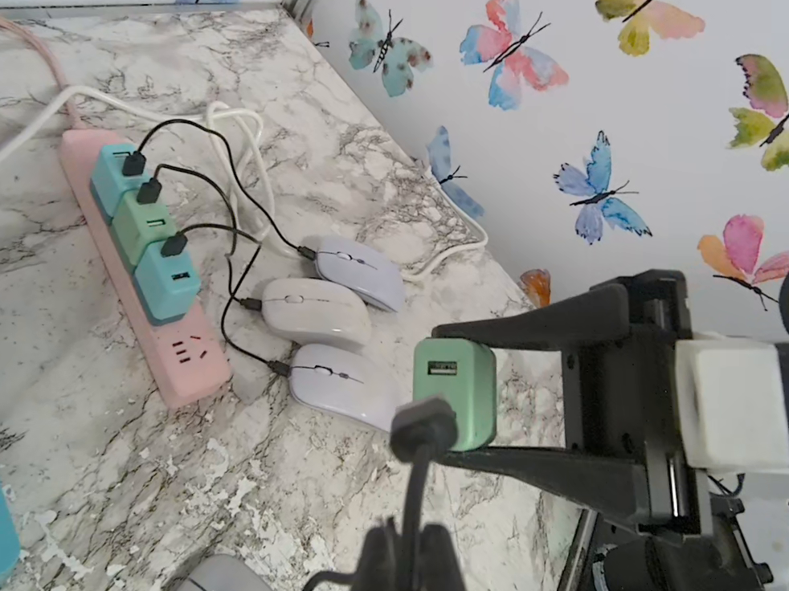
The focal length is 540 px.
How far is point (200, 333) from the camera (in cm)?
40.6
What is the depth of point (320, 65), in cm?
77.6
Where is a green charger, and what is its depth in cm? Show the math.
Location: (452, 364)
Edge pixels: (413, 394), (496, 394)
Span in the image = 496 - 413 = 83 px
True span: about 3.3 cm
Distance from the camera = focal length * true span / span in the image = 540 * 3.3 / 83 = 21.5 cm
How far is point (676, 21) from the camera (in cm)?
62.1
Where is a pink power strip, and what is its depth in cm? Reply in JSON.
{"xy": [190, 367], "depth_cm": 38.7}
